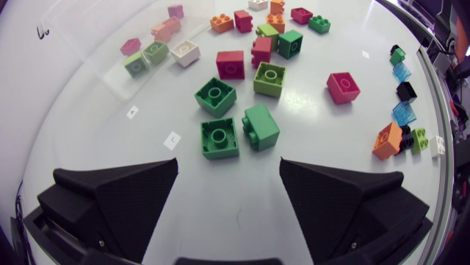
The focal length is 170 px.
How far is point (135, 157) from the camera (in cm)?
17.2
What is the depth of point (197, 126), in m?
0.181
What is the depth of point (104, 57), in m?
0.146
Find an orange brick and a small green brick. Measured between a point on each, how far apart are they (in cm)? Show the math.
Orange brick: pixel (221, 22), depth ≈ 24.9 cm
Small green brick: pixel (216, 96), depth ≈ 16.9 cm
Difference in the image plane ≈ 14.2 cm
Depth difference = 24.9 - 16.9 = 8.0 cm
Total distance = sqrt(difference in the image plane^2 + depth difference^2) = sqrt(14.2^2 + 8.0^2) = 16.3 cm
